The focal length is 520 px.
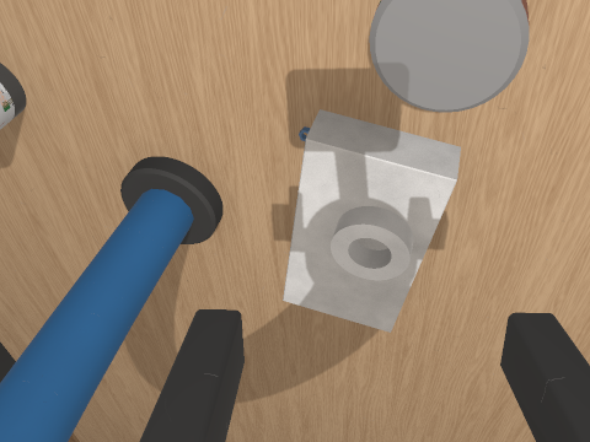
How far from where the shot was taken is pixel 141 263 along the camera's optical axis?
1.298 feet

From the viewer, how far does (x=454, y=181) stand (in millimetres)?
331

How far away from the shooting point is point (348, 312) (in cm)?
46.2

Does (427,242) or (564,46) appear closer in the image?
(564,46)

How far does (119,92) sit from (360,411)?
486mm

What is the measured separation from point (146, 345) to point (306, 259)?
0.374m

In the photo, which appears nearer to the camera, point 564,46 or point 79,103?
point 564,46

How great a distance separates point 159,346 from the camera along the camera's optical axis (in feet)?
2.299

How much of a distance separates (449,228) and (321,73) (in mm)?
162

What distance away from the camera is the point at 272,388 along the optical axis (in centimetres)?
69.4

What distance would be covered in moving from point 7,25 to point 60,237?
0.817 feet

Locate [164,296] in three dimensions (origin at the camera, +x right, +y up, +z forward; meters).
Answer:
(-0.150, -0.087, 0.608)

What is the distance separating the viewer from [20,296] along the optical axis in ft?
2.333

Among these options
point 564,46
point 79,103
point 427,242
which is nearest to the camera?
point 564,46

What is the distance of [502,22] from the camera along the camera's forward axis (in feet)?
0.851

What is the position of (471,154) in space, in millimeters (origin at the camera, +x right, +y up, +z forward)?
(124, 47, 358)

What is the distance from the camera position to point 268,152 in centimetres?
41.2
